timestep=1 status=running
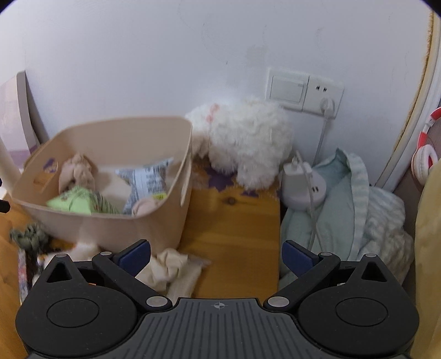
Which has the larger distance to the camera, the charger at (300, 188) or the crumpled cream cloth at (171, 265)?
the charger

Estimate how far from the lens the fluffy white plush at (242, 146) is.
31.8 centimeters

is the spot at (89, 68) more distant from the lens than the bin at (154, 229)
yes

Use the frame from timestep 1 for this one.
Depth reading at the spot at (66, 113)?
51.9 centimeters

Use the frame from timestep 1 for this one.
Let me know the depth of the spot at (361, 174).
35.0 centimeters

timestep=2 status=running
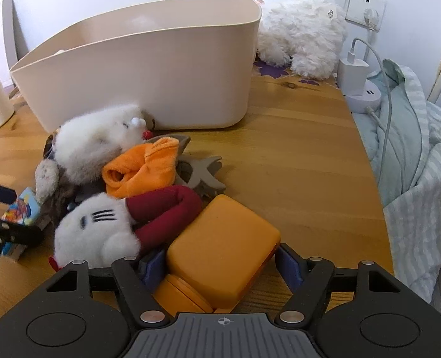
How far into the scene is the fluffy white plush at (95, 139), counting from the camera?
16.2 centimeters

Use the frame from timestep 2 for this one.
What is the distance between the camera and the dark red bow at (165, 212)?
12.5 centimeters

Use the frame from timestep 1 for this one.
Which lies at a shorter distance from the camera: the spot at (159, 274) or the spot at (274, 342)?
the spot at (274, 342)

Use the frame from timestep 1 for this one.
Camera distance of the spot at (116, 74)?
41.6 centimeters

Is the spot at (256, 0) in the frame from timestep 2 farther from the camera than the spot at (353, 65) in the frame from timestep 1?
yes

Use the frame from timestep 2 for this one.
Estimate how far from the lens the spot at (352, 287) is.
7.9 centimeters

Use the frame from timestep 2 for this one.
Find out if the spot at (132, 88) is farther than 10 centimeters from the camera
yes

